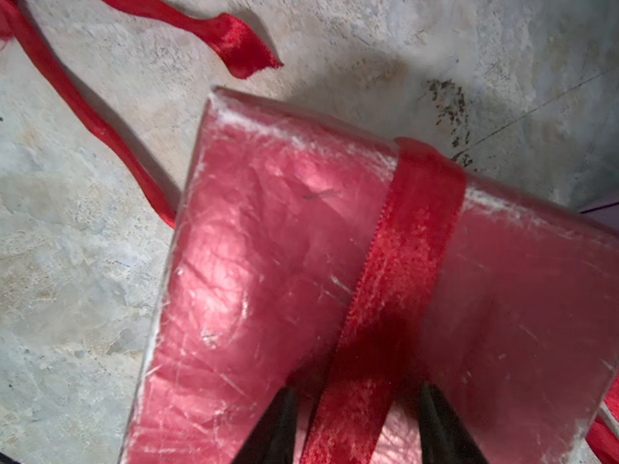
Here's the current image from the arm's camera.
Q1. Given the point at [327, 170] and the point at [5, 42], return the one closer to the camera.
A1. The point at [327, 170] is closer.

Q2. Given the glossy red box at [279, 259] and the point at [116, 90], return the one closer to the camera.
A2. The glossy red box at [279, 259] is closer.

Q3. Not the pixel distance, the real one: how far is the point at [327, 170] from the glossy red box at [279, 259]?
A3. 2.6 centimeters

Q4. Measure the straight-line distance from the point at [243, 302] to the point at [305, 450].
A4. About 4.5 centimeters apart.

